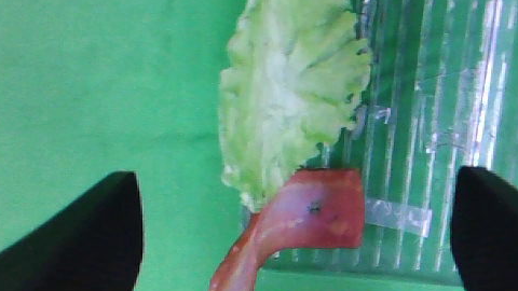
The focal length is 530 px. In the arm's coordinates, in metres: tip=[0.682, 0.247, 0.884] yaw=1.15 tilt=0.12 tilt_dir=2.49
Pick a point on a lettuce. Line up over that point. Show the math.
Lettuce: at (296, 77)
Where the gripper would land: (283, 69)
Gap right in the image ≈ 0.006 m
Gap up in the image ≈ -0.005 m
Image right, in the arm's axes = (cos(yaw), sin(yaw)) = (cos(1.15), sin(1.15)) = (0.408, 0.913)
Image up, in the arm's axes = (-sin(yaw), cos(yaw)) = (-0.913, 0.408)
Move = gap right * image right + gap up * image up = 0.006 * (0.408, 0.913) + (-0.005) * (-0.913, 0.408) = (0.007, 0.003) m
Target = tip + move = (0.682, 0.247) + (0.007, 0.003) = (0.689, 0.250) m
Distance to move = sqrt(0.007^2 + 0.003^2) = 0.008 m
Lined up before the move (within 0.02 m)? 0.008 < 0.02, so yes
